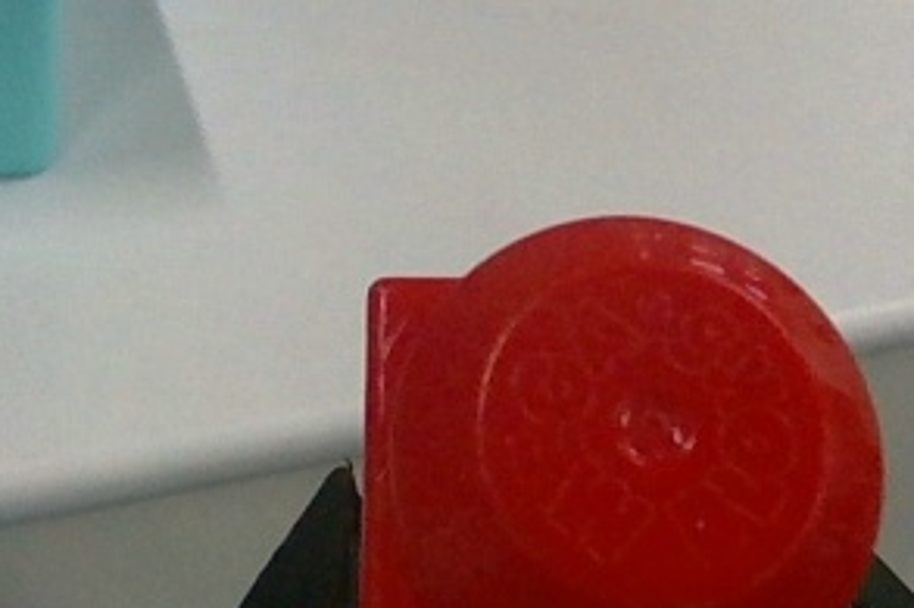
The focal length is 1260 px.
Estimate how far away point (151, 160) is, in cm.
53.8
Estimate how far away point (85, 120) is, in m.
0.555
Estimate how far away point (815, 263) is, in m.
0.555
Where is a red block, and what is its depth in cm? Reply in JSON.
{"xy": [622, 525], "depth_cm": 6.8}
